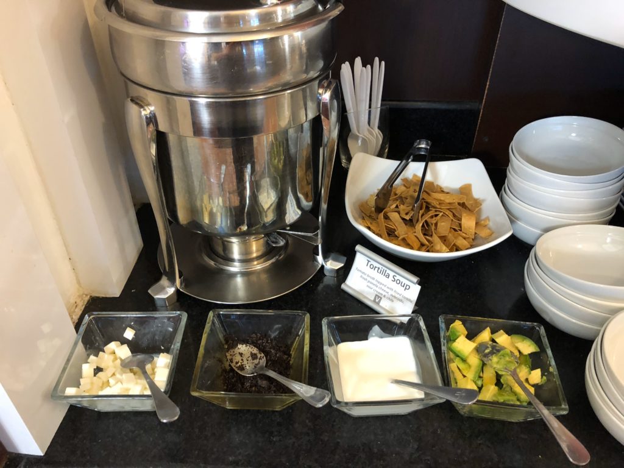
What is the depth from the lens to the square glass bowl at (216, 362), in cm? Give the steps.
Edge pixels: (196, 360), (308, 359)
Real size across the line of sight ≈ 13.4 cm
Apparent size = √((308 - 196)² + (360 - 359)²) = 112 px
Focal length ≈ 500 px
Depth = focal length × real size / apparent size = 500 × 13.4 / 112 = 59.8 cm
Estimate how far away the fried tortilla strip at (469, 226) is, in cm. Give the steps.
Edge pixels: (469, 210), (468, 236)
Real size across the line of sight ≈ 3.8 cm
Apparent size = √((469 - 468)² + (236 - 210)²) = 26 px
Depth = focal length × real size / apparent size = 500 × 3.8 / 26 = 73.1 cm
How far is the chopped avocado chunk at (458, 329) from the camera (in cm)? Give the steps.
Edge pixels: (448, 336), (466, 329)
Real size across the line of sight ≈ 2.4 cm
Apparent size = √((466 - 448)² + (336 - 329)²) = 19 px
Depth = focal length × real size / apparent size = 500 × 2.4 / 19 = 63.2 cm
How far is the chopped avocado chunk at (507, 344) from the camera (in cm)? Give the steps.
Edge pixels: (492, 334), (518, 355)
Real size across the line of sight ≈ 4.1 cm
Apparent size = √((518 - 492)² + (355 - 334)²) = 33 px
Depth = focal length × real size / apparent size = 500 × 4.1 / 33 = 62.1 cm
